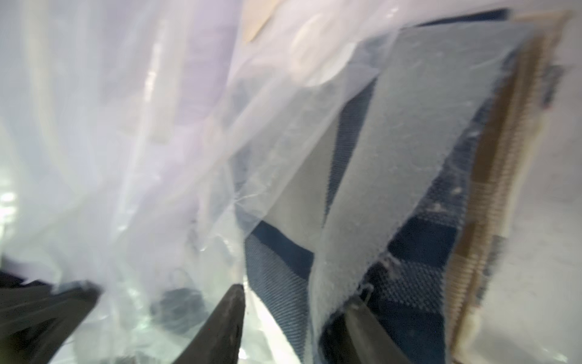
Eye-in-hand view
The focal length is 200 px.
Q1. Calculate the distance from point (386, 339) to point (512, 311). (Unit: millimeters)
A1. Point (386, 339) and point (512, 311) are 165 mm apart.

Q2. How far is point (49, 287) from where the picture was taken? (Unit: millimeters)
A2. Point (49, 287) has a depth from the camera of 156 mm.

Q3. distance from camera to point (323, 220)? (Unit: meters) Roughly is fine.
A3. The distance from the camera to point (323, 220) is 0.16 m.

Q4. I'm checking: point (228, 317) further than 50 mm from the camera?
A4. yes

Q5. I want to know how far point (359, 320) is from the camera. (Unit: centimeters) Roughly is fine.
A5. The camera sees point (359, 320) at a depth of 7 cm.

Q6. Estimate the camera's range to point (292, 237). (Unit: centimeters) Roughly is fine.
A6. Point (292, 237) lies at roughly 18 cm from the camera.

